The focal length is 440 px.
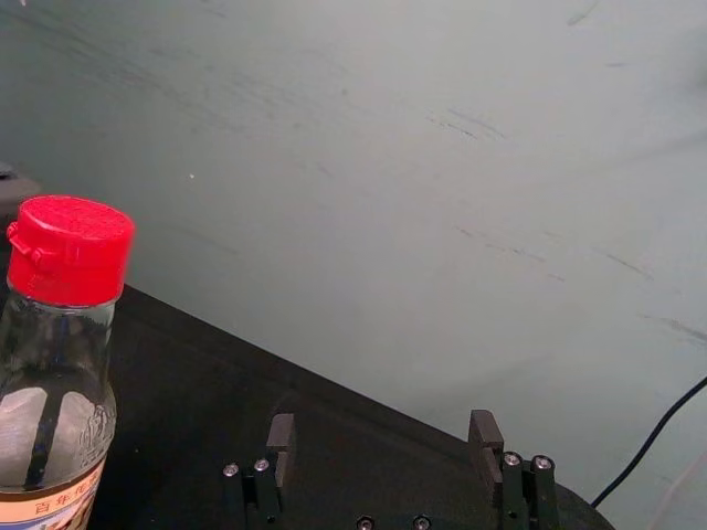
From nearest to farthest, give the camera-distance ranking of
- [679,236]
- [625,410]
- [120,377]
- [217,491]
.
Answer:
1. [217,491]
2. [120,377]
3. [679,236]
4. [625,410]

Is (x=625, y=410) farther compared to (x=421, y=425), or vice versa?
(x=625, y=410)

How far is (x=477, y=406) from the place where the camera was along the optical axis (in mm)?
725

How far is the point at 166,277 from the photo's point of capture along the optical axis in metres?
0.749

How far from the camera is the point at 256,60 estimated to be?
62.5 cm

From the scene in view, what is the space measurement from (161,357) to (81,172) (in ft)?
1.715

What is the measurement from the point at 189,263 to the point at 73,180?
0.236m

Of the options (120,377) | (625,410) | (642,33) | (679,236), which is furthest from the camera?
(625,410)

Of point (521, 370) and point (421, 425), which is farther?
point (521, 370)

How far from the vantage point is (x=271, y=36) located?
2.011 feet

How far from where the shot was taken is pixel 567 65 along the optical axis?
1.871 ft

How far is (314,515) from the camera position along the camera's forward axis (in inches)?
10.77

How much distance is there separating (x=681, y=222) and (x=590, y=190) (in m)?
0.132

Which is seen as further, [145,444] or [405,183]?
[405,183]

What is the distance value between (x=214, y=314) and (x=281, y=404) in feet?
1.448

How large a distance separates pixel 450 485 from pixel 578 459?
0.508 m

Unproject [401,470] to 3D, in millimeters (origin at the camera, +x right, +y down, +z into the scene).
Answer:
(39, 162, 342)

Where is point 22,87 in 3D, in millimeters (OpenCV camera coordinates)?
(-527, -285, 688)

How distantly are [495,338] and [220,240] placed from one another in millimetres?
471

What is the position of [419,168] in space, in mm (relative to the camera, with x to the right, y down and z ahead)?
(97, -142, 634)

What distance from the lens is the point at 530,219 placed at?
0.630 m

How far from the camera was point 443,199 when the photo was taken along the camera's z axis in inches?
25.25

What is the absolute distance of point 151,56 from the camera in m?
0.645
